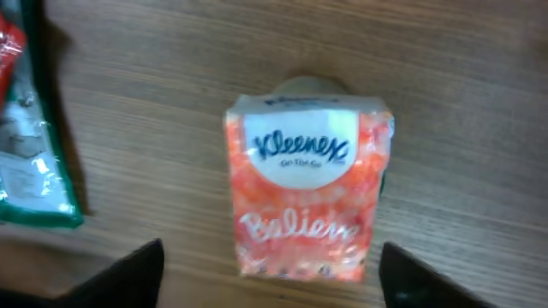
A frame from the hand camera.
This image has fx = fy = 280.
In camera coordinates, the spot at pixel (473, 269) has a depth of 24.1cm.
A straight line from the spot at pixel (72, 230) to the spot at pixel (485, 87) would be 37.4cm long.
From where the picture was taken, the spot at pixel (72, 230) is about 27.8cm away.
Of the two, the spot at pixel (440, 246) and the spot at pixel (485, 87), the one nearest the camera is the spot at pixel (485, 87).
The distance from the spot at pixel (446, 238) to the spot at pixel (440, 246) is 1.0cm.
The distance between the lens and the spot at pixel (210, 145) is 21.8cm.
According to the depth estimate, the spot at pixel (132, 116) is 21.5cm from the camera.
